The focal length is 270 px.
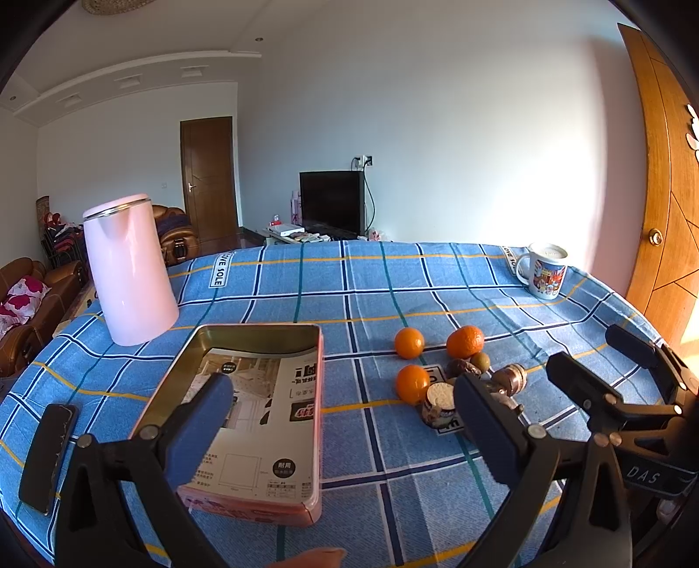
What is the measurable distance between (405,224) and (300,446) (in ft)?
5.274

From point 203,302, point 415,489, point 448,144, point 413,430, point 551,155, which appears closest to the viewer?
point 415,489

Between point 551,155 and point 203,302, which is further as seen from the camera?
point 551,155

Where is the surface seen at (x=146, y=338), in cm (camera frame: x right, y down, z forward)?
(-29.6, 6.0, 32.2)

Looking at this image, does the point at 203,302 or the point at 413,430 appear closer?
the point at 413,430

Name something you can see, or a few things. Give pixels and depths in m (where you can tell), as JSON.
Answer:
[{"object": "wooden door", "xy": [664, 197]}, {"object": "pink kettle", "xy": [129, 269], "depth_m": 0.286}, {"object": "black phone", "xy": [48, 457]}, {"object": "open pink tin", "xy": [254, 415], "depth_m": 0.228}]

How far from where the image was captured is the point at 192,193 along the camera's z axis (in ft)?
11.466

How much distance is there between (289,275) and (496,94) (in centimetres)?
133.4

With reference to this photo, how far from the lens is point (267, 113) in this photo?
2597 millimetres

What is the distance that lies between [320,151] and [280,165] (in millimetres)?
815

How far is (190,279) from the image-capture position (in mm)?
460

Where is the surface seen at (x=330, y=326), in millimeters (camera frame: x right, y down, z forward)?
(-16, 38, 367)

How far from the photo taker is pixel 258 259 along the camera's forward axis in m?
0.483

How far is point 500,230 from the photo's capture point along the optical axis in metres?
1.145

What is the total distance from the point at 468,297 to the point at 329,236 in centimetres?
163.1

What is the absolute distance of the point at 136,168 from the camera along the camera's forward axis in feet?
8.791

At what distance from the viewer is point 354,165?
5.680 feet

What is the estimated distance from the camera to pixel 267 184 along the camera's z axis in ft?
10.069
